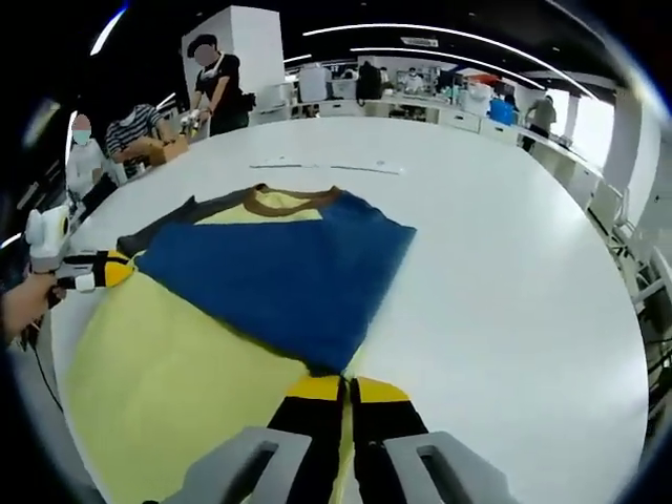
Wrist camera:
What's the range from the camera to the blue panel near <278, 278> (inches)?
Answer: Its depth is about 6.5 inches.
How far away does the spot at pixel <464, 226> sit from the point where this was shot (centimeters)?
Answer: Approximately 21.4 centimeters.
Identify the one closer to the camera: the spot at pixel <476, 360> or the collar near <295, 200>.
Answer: Looks like the spot at pixel <476, 360>.
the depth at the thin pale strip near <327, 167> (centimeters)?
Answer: 33.5 centimeters.
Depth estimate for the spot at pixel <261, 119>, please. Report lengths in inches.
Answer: I'd estimate 81.7 inches.
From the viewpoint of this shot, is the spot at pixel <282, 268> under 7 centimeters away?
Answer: no
